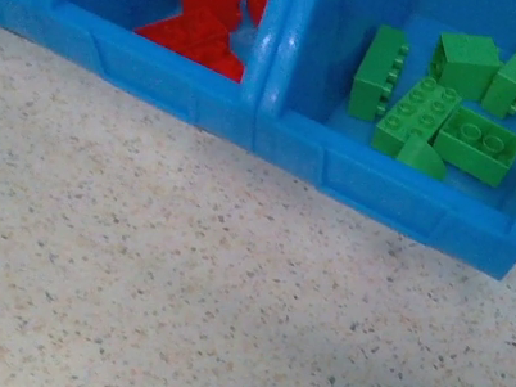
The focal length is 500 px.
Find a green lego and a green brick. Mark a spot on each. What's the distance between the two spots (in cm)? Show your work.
Green lego: at (470, 143), depth ≈ 31.3 cm
Green brick: at (381, 63), depth ≈ 32.7 cm
Difference in the image plane ≈ 7.7 cm
Depth difference = 32.7 - 31.3 = 1.4 cm
Total distance = √(difference in the image plane² + depth difference²) = √(7.7² + 1.4²) = 7.8 cm
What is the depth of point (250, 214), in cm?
29.5
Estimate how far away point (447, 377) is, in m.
0.256
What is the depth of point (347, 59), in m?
0.316
